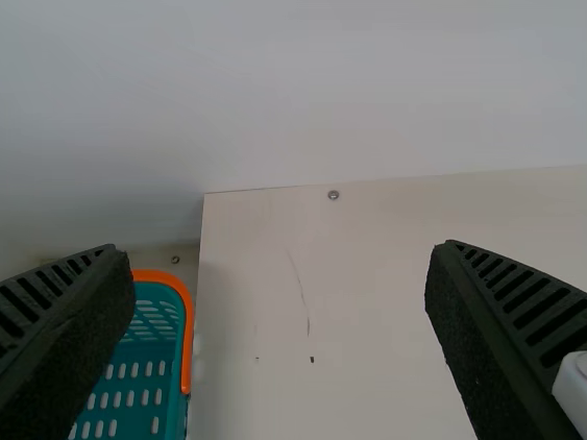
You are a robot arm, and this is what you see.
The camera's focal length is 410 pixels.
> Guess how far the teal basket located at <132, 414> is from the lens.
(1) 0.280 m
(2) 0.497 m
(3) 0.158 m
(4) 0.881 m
2
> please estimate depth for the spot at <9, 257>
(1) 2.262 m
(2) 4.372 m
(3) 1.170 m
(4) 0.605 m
4
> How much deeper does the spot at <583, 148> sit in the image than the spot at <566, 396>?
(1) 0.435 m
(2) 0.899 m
1
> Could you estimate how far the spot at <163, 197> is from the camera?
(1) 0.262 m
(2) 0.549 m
2
